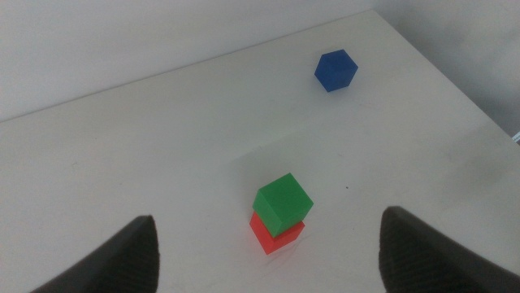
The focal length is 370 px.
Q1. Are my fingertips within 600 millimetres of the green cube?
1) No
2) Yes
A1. 2

